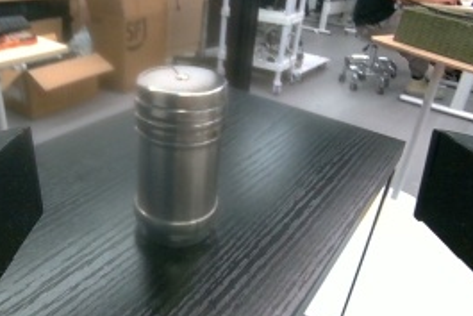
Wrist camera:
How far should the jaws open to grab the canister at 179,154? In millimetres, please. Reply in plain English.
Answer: The breadth of the canister at 179,154 is about 35 millimetres.
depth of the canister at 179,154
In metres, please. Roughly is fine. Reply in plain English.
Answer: In camera coordinates, the canister at 179,154 has a depth of 0.16 metres.
